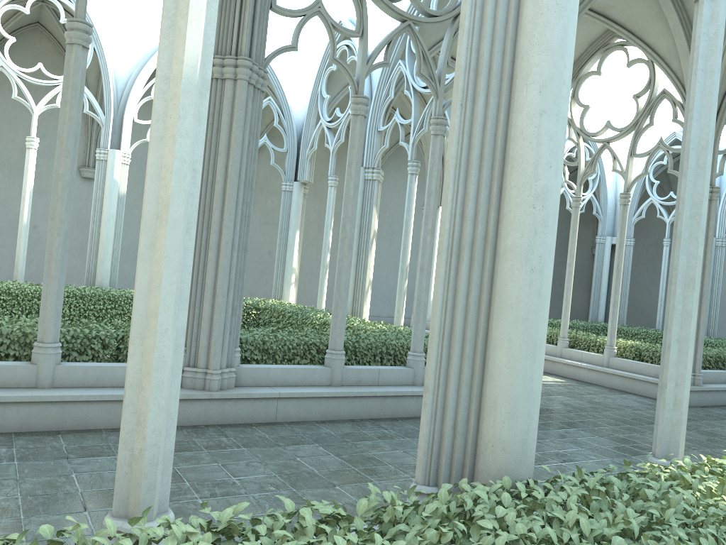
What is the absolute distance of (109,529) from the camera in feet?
6.37

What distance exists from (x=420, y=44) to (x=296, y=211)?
8528 millimetres

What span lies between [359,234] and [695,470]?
10230 mm

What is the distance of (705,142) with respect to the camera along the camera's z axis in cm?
405

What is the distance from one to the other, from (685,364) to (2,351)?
21.0ft

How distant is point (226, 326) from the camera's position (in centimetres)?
709

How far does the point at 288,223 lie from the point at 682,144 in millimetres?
13139

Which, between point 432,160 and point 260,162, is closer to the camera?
point 432,160

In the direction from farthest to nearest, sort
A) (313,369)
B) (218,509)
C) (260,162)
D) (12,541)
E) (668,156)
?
1. (260,162)
2. (668,156)
3. (313,369)
4. (218,509)
5. (12,541)

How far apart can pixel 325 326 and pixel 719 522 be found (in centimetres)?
977

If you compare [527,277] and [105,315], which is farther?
[105,315]

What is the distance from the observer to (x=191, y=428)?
664 cm

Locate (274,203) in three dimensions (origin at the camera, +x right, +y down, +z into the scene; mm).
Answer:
(-2973, -2310, 21009)

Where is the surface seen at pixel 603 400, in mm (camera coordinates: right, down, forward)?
(4262, 2266, 11132)

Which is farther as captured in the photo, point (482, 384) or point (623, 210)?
point (623, 210)

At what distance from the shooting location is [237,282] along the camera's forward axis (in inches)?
285

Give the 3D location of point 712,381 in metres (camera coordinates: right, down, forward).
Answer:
(6.84, 2.13, 12.28)

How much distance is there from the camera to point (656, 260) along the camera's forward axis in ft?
86.9

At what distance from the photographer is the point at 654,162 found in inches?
878

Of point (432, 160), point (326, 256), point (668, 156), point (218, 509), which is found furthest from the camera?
point (326, 256)

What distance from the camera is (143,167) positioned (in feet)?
61.8

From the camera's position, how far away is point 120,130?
48.1 feet

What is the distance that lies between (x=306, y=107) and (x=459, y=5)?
9.13 metres
